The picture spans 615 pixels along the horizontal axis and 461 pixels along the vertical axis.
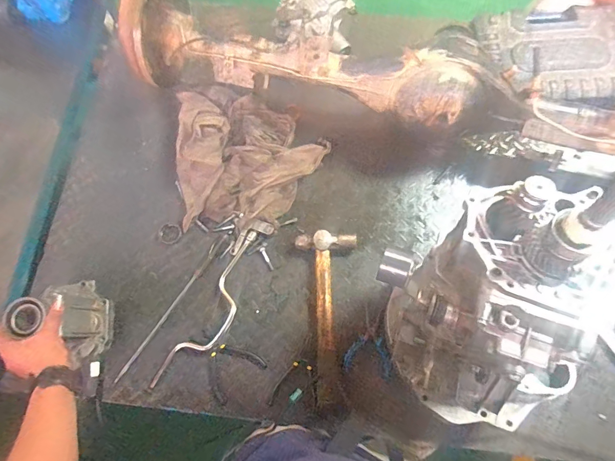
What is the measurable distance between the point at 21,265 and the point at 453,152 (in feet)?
3.390

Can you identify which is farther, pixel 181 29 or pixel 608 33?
pixel 608 33

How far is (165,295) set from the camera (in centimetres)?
79.3

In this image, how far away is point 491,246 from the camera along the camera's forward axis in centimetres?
47.2

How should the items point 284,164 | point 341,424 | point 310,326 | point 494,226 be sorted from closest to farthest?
point 494,226 < point 341,424 < point 310,326 < point 284,164

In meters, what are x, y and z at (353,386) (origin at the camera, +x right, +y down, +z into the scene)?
(0.090, 0.308, 0.726)

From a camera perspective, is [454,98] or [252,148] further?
[252,148]

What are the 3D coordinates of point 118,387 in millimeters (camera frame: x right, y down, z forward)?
(-374, 311, 712)

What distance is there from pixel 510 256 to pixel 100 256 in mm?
783

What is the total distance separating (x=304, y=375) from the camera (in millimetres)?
741

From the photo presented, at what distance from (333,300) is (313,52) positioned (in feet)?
1.650

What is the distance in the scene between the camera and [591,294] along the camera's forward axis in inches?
17.13

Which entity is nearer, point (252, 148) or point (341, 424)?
point (341, 424)

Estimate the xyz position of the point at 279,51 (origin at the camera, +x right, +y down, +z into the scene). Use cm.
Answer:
(-5.8, -37.3, 77.8)

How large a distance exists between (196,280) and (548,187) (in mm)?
657

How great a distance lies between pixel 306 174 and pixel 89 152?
0.517m

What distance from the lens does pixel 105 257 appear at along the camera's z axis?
79.9cm

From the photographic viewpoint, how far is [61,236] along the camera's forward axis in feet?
2.630

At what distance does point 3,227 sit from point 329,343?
78.7 centimetres

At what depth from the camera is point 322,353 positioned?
75.0 cm

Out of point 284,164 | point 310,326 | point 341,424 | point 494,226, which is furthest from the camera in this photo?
point 284,164

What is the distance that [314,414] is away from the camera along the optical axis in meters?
0.713

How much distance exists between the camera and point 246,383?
0.742 meters
